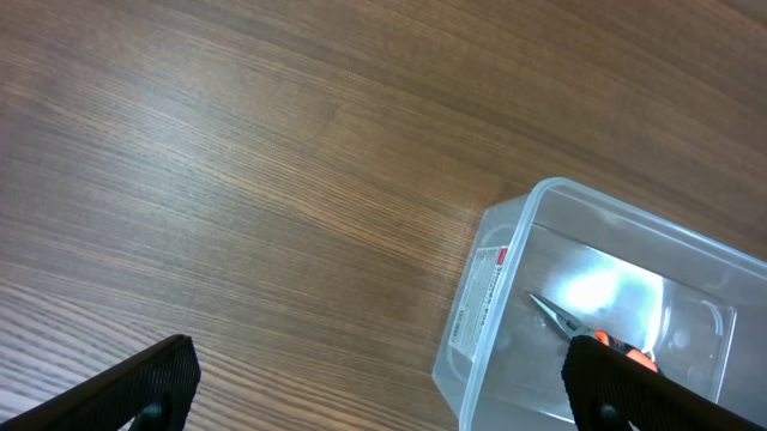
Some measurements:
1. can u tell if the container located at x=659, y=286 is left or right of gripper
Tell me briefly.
From what I can see, right.
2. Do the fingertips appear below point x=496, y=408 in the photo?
No.
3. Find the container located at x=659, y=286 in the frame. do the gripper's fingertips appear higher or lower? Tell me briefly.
In the frame, the gripper's fingertips appear lower than the container located at x=659, y=286.
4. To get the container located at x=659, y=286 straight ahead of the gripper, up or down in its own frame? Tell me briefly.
Move down.
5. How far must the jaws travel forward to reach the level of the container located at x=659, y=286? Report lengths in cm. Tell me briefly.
23.9 cm more.
